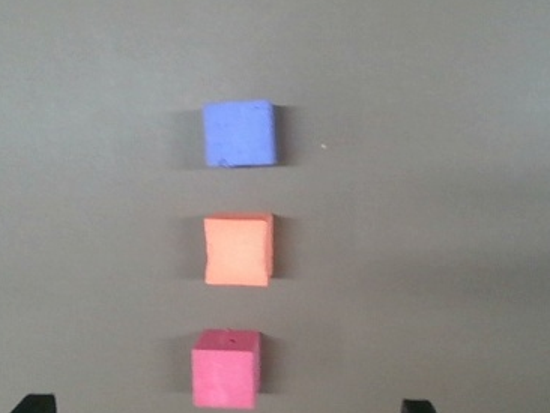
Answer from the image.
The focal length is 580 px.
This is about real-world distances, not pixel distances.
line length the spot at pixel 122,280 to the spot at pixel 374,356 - 11.0 inches
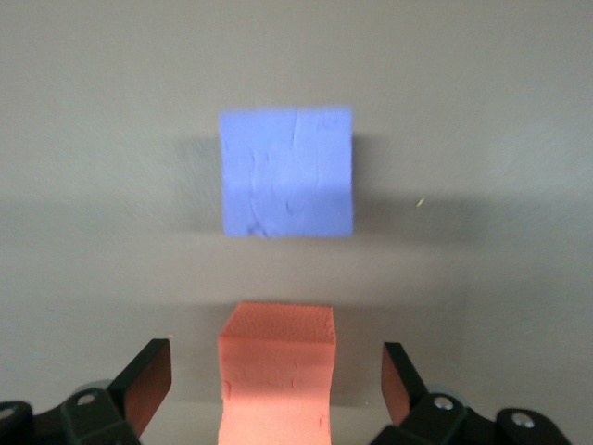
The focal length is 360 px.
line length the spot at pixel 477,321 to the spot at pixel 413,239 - 2.7 inches
